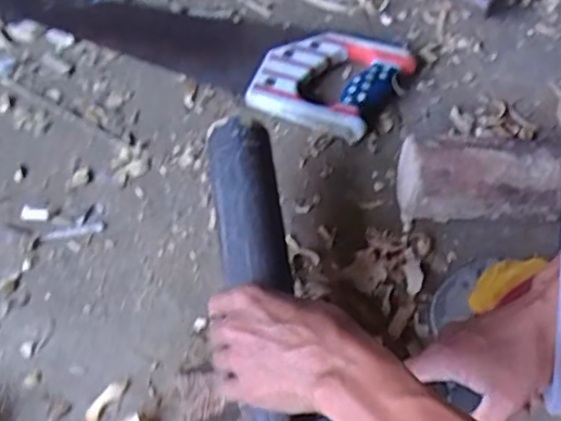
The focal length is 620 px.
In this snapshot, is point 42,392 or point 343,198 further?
point 343,198

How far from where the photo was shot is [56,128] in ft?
2.091

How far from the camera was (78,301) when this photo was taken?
21.83 inches

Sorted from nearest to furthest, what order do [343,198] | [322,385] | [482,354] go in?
[322,385], [482,354], [343,198]

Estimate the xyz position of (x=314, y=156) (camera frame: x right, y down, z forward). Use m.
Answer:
(0.033, -0.052, 0.608)

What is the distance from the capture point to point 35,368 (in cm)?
52.4

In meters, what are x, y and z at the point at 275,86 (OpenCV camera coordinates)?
(-0.005, -0.122, 0.617)

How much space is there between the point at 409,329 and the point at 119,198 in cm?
29.7

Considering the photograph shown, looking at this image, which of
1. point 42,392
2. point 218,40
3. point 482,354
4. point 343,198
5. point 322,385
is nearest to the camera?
point 322,385

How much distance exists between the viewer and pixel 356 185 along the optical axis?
0.597 metres

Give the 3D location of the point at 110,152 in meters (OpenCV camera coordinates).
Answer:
(-0.169, -0.057, 0.619)

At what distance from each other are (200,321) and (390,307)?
0.166m

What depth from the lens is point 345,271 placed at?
0.555m

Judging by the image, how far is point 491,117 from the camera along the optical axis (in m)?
0.621

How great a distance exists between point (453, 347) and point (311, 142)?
0.905 ft

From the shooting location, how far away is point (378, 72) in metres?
0.617

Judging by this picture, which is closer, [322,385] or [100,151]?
[322,385]

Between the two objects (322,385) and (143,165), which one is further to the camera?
(143,165)

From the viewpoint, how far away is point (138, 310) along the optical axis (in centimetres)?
55.0

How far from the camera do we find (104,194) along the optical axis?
601mm

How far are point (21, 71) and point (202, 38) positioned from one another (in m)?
0.196

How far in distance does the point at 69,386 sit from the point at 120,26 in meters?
0.383

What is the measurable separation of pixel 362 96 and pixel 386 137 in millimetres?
47
